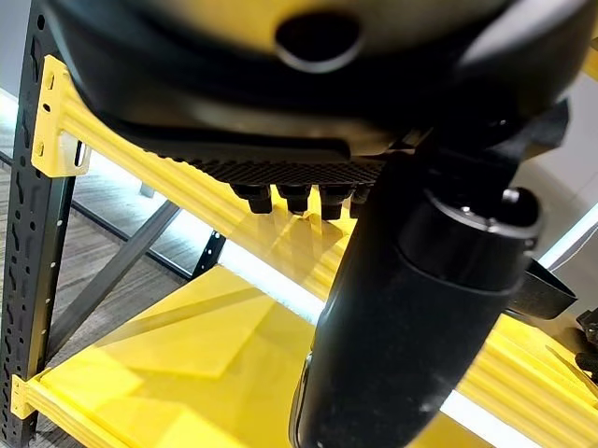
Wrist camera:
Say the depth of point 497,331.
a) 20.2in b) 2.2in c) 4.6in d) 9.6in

d)

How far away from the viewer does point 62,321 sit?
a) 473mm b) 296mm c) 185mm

a)

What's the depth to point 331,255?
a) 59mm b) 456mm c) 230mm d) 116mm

c)

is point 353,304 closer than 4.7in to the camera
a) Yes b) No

a)

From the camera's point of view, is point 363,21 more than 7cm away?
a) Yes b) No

b)

